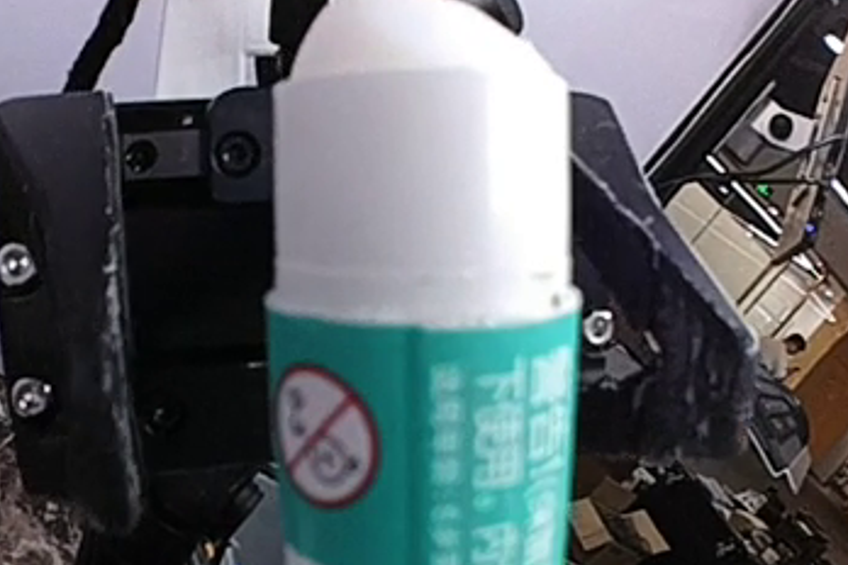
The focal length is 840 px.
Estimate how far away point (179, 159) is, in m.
0.141
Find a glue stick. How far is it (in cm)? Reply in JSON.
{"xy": [422, 300], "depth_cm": 5.2}
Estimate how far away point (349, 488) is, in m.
0.057
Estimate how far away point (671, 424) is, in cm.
9.9
